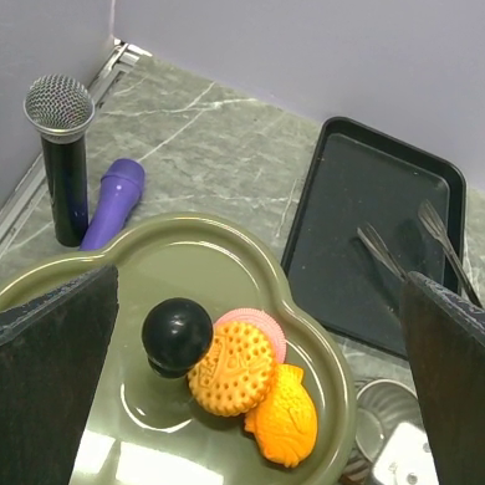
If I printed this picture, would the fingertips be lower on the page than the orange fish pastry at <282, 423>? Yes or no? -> No
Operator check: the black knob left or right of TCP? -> Left
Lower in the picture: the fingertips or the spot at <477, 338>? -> The spot at <477, 338>
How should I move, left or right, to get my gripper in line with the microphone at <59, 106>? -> Left
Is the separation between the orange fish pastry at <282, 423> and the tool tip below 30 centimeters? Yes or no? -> Yes
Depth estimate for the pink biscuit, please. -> 28.1 centimeters
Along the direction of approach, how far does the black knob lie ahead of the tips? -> 1.0 centimeters
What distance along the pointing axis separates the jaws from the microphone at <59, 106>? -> 22.6 centimeters
